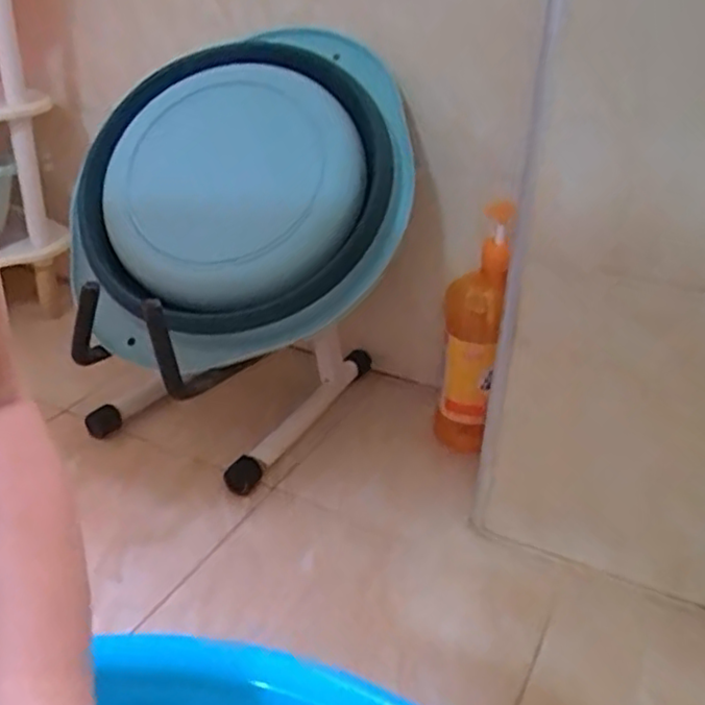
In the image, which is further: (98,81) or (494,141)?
(98,81)

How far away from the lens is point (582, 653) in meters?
0.584

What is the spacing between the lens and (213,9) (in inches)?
34.61

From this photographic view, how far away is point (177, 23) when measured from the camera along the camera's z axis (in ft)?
2.986

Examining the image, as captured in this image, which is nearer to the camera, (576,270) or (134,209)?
(576,270)

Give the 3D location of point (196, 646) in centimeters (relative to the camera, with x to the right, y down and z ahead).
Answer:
(-8.1, 15.3, 38.2)

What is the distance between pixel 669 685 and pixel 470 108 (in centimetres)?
55.3

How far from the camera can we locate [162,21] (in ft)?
3.019

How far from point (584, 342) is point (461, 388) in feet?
0.631

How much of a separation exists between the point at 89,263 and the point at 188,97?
7.86 inches

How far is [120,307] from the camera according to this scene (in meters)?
0.747

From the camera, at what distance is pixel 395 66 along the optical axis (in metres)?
0.815

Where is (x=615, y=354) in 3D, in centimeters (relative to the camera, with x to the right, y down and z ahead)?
(22.0, 0.1, 61.1)

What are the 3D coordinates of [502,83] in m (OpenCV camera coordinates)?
(0.142, -0.255, 0.693)

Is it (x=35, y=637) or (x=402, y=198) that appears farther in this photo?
(x=402, y=198)

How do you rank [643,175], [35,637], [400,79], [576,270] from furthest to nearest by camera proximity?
1. [400,79]
2. [576,270]
3. [643,175]
4. [35,637]

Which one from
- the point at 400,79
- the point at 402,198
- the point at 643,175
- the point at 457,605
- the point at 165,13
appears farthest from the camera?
the point at 165,13

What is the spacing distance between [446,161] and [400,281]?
0.529ft

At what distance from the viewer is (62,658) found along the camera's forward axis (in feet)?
0.870

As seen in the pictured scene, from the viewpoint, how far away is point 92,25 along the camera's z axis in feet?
3.127

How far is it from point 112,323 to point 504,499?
43.0 cm

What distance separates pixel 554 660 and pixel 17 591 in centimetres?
44.9

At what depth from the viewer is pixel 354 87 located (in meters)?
0.766
